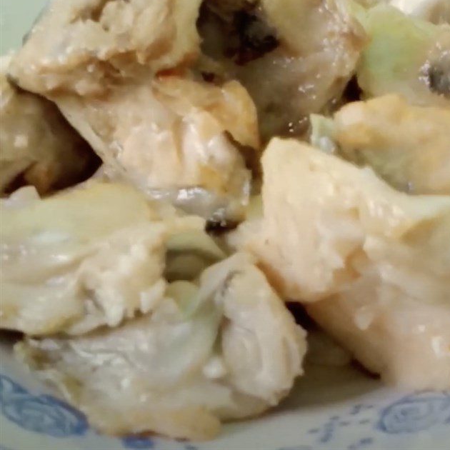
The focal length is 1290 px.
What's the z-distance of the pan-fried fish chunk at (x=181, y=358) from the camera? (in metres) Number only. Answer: 0.368
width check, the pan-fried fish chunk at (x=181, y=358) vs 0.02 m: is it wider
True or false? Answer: True
